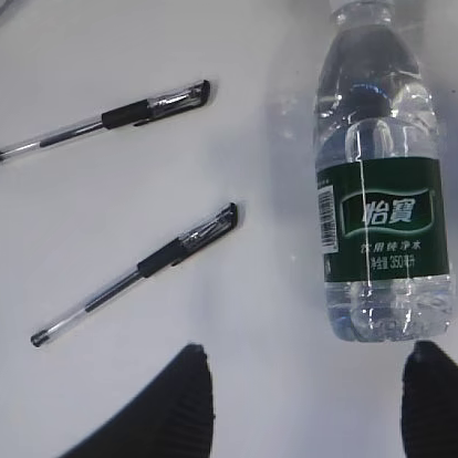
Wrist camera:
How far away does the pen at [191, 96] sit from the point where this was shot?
roughly 31.1 centimetres
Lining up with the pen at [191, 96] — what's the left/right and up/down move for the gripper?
5.9 centimetres to the left, 2.2 centimetres up
